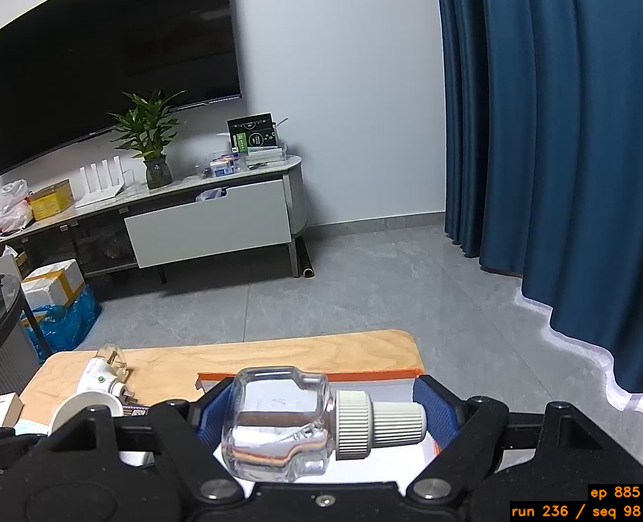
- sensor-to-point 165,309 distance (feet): 4.3
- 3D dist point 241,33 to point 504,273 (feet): 4.8
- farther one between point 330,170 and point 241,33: point 330,170
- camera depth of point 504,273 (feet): 4.3
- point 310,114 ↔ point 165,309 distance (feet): 3.3
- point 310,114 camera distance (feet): 4.9
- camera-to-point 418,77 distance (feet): 4.7
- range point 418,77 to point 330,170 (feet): 2.0
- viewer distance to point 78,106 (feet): 4.2
